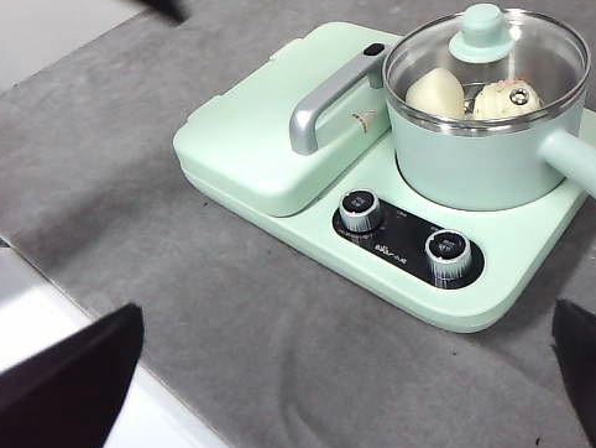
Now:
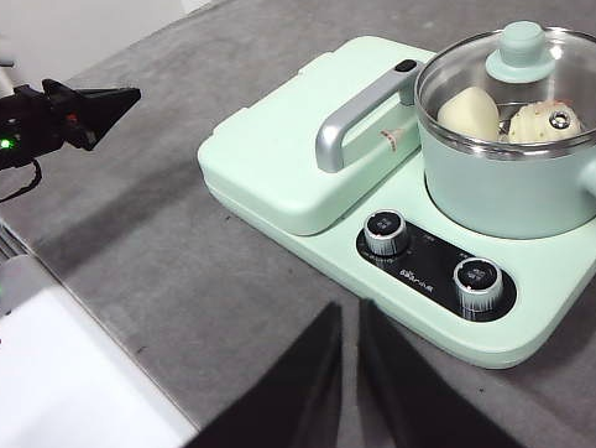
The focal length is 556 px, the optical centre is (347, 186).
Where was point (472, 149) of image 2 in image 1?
[440, 127]
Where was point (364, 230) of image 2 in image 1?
[339, 209]
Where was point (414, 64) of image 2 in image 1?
[382, 48]
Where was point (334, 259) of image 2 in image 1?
[311, 238]
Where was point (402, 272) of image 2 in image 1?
[377, 247]
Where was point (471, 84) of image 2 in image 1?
[437, 66]
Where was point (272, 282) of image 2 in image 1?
[252, 264]
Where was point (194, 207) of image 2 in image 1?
[172, 194]
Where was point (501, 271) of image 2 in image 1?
[469, 241]
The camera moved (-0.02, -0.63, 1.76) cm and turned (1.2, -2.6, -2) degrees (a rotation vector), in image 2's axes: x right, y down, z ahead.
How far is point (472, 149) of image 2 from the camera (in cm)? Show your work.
In image 1: (440, 127)
Lens distortion: small
With the camera's turn undone = (440, 127) rotated by (-1.2, 2.6, 2) degrees = (468, 142)
Shift in y = 142 - 149 = -7 px, too small to triangulate
Estimated depth ≈ 38.4 cm
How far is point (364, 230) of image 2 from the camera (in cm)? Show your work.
In image 1: (339, 209)
Lens distortion: small
With the camera's turn undone = (339, 209) rotated by (-1.2, 2.6, 2) degrees = (363, 221)
Shift in y = 221 - 230 = -9 px, too small to triangulate
Estimated depth ≈ 43.9 cm
